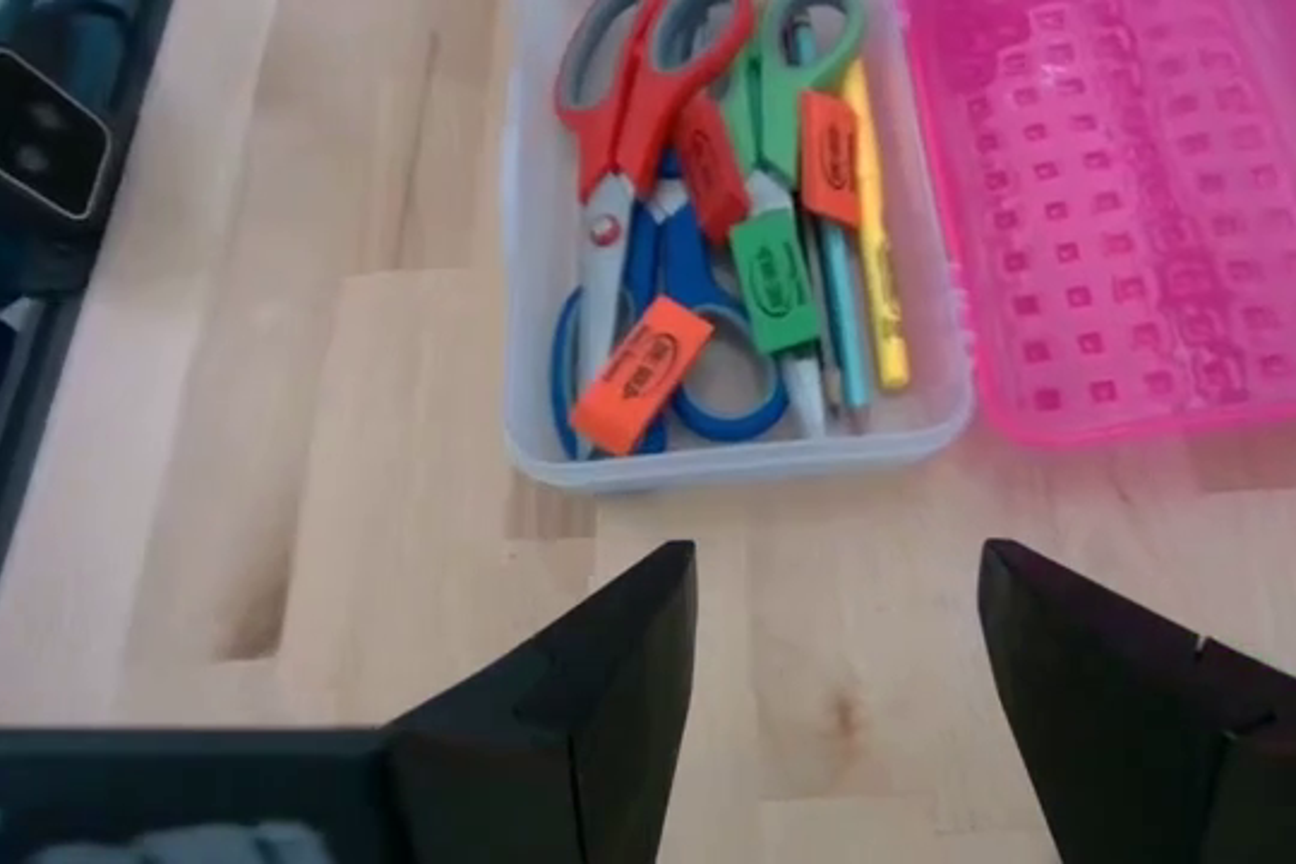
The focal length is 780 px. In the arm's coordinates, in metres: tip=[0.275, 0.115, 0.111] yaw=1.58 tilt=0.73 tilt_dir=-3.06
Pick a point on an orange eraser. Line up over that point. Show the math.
Orange eraser: pixel (622, 404)
Where the gripper would land: (826, 653)
Offset right in the image ≈ -0.057 m
Offset up in the image ≈ 0.068 m
Image right, in the arm's axes = (cos(yaw), sin(yaw)) = (cos(1.58), sin(1.58)) = (-0.009, 1.000)
Image up, in the arm's axes = (-sin(yaw), cos(yaw)) = (-1.000, -0.009)
Move = offset right * image right + offset up * image up = -0.057 * (-0.009, 1.000) + 0.068 * (-1.000, -0.009) = (-0.067, -0.058) m
New position = tip + move = (0.275, 0.115) + (-0.067, -0.058) = (0.208, 0.057) m
Distance to move = sqrt((-0.067)^2 + (-0.058)^2) = 0.089 m
Lined up before the move (within 0.02 m)? 0.089 >= 0.02, so no
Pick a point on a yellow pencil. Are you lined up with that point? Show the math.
Yellow pencil: pixel (894, 370)
Where the gripper would land: (826, 653)
Offset right in the image ≈ 0.023 m
Offset up in the image ≈ 0.084 m
Image right, in the arm's axes = (cos(yaw), sin(yaw)) = (cos(1.58), sin(1.58)) = (-0.009, 1.000)
Image up, in the arm's axes = (-sin(yaw), cos(yaw)) = (-1.000, -0.009)
Move = offset right * image right + offset up * image up = 0.023 * (-0.009, 1.000) + 0.084 * (-1.000, -0.009) = (-0.084, 0.022) m
New position = tip + move = (0.275, 0.115) + (-0.084, 0.022) = (0.191, 0.137) m
Distance to move = sqrt((-0.084)^2 + 0.022^2) = 0.087 m
Lined up (within 0.02 m)? 0.087 >= 0.02, so no
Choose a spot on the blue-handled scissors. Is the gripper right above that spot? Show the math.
Blue-handled scissors: pixel (666, 253)
Where the gripper would land: (826, 653)
Offset right in the image ≈ -0.049 m
Offset up in the image ≈ 0.126 m
Image right, in the arm's axes = (cos(yaw), sin(yaw)) = (cos(1.58), sin(1.58)) = (-0.009, 1.000)
Image up, in the arm's axes = (-sin(yaw), cos(yaw)) = (-1.000, -0.009)
Move = offset right * image right + offset up * image up = -0.049 * (-0.009, 1.000) + 0.126 * (-1.000, -0.009) = (-0.126, -0.050) m
New position = tip + move = (0.275, 0.115) + (-0.126, -0.050) = (0.149, 0.065) m
Distance to move = sqrt((-0.126)^2 + (-0.050)^2) = 0.136 m
Lined up (within 0.02 m)? 0.136 >= 0.02, so no
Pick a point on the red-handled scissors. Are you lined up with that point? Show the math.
Red-handled scissors: pixel (622, 118)
Where the gripper would land: (826, 653)
Offset right in the image ≈ -0.065 m
Offset up in the image ≈ 0.179 m
Image right, in the arm's axes = (cos(yaw), sin(yaw)) = (cos(1.58), sin(1.58)) = (-0.009, 1.000)
Image up, in the arm's axes = (-sin(yaw), cos(yaw)) = (-1.000, -0.009)
Move = offset right * image right + offset up * image up = -0.065 * (-0.009, 1.000) + 0.179 * (-1.000, -0.009) = (-0.178, -0.067) m
New position = tip + move = (0.275, 0.115) + (-0.178, -0.067) = (0.097, 0.048) m
Distance to move = sqrt((-0.178)^2 + (-0.067)^2) = 0.190 m
Lined up (within 0.02 m)? 0.190 >= 0.02, so no
